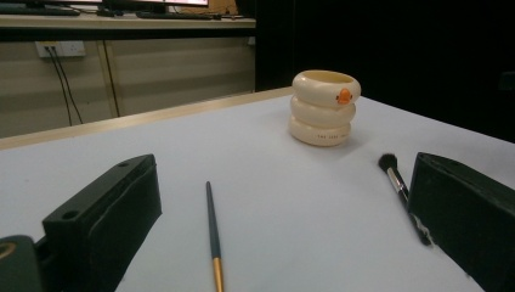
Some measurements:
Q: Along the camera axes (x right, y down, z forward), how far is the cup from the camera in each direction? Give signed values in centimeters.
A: (10.0, -5.5, 37.6)
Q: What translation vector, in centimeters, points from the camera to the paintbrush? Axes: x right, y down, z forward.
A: (-3.9, 7.9, 23.6)
